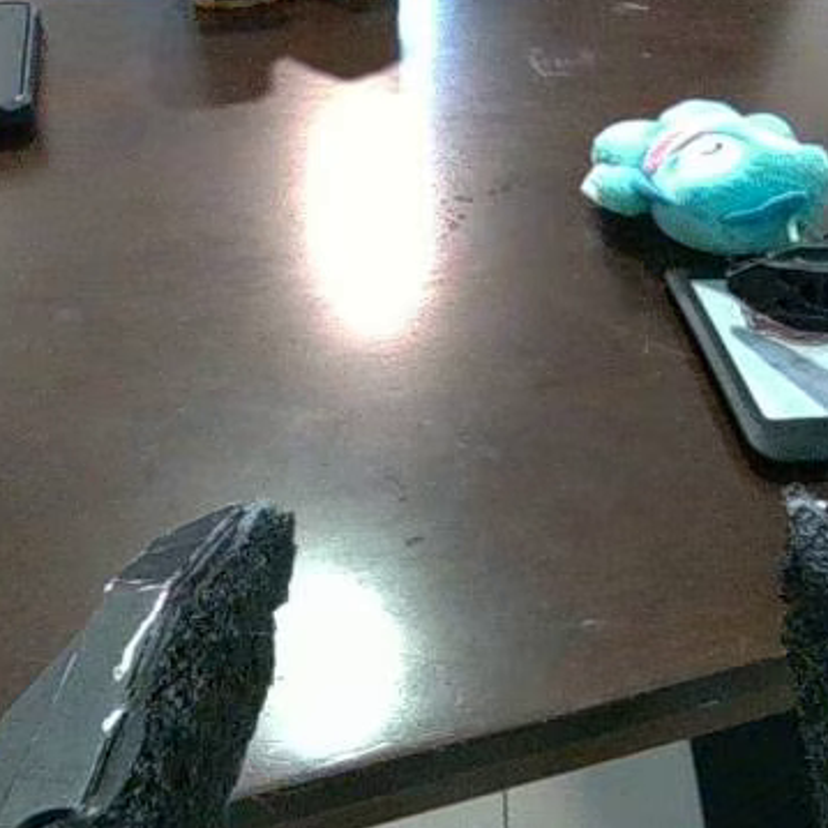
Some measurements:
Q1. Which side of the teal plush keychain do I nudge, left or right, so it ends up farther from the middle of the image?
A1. left

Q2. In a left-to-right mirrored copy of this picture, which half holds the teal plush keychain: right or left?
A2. left

